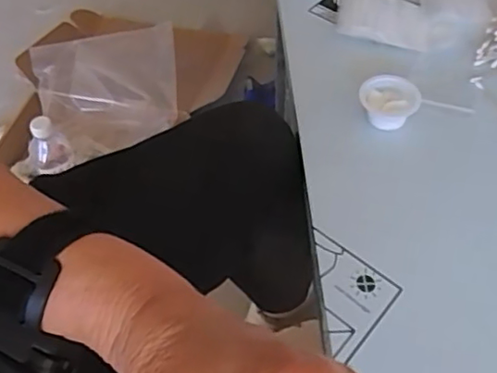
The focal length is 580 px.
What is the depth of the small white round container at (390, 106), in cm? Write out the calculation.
Opposite edges: (359, 99), (421, 99)
Physical size ≈ 5.9 cm
Size in pixels = 421 - 359 = 62 px
Distance = focal length * physical size / size in pixels = 580 * 5.9 / 62 = 55.2 cm
